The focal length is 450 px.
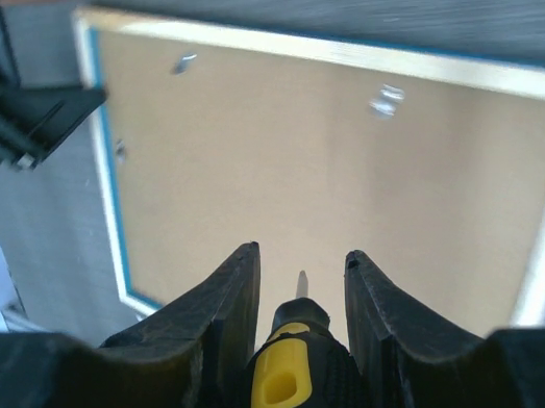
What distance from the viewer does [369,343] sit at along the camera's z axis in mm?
91

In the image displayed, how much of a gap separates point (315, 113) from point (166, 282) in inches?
11.63

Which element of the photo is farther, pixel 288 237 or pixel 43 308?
pixel 43 308

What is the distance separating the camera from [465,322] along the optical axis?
0.32 m

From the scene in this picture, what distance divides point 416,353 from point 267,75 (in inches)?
12.17

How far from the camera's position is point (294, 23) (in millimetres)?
322

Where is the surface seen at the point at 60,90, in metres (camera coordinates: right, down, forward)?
(-0.193, -0.105, 0.430)

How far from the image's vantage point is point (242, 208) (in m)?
0.41

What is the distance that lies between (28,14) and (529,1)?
1.587ft

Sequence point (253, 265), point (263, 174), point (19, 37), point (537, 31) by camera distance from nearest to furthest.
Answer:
point (253, 265), point (537, 31), point (263, 174), point (19, 37)

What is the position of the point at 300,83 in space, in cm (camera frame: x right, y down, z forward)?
(2.1, -8.9, 33.1)

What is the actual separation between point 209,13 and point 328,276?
23.5cm

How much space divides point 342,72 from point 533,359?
0.977 feet

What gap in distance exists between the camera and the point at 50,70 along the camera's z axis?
510 mm

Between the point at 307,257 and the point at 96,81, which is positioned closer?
the point at 307,257

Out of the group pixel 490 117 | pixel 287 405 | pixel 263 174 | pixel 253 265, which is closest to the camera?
pixel 287 405

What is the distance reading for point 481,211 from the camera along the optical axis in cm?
28.8

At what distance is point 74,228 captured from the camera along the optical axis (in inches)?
23.92

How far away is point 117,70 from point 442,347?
1.445 feet

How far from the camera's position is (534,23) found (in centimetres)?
23.8

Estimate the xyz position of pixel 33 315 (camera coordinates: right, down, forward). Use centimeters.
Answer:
(-40.2, 19.0, 79.7)

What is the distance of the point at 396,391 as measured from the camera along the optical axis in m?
0.06
